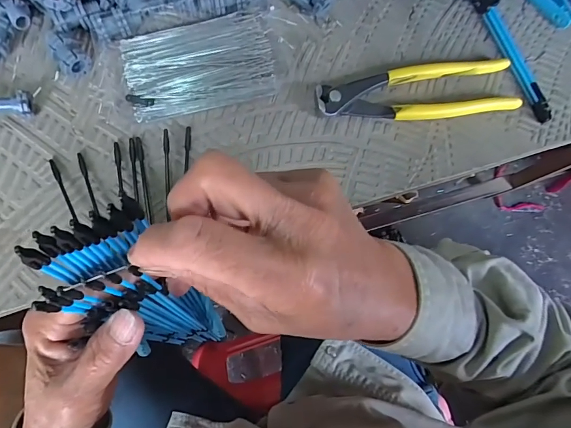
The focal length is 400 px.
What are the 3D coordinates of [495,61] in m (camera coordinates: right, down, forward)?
(0.178, -0.131, 0.349)

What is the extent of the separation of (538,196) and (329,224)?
1134mm

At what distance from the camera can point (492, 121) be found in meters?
0.343

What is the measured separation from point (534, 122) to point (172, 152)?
11.88 inches

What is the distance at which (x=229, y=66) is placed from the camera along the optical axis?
0.333m

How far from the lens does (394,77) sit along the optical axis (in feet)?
1.095

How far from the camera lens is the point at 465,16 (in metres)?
0.362

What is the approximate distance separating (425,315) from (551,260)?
3.443 feet

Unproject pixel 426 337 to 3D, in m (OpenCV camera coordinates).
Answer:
(0.075, 0.067, 0.218)

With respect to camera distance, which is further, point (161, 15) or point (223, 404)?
point (223, 404)

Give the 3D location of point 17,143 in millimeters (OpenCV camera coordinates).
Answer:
(-217, -57, 307)

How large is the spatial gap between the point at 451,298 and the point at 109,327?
0.183 m

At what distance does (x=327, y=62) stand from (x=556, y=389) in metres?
0.284

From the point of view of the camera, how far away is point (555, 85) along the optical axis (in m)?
0.351

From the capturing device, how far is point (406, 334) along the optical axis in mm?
208

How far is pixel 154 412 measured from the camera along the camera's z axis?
18.49 inches

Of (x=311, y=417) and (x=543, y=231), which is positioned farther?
(x=543, y=231)

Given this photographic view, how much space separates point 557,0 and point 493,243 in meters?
0.780

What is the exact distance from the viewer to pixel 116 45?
324 mm

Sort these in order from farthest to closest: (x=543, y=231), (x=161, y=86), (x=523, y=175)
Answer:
(x=543, y=231) > (x=523, y=175) > (x=161, y=86)

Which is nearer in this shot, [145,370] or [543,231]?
[145,370]

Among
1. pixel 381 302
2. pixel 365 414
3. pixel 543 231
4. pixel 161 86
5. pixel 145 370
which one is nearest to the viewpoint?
pixel 381 302

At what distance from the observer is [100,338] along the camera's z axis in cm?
18.8
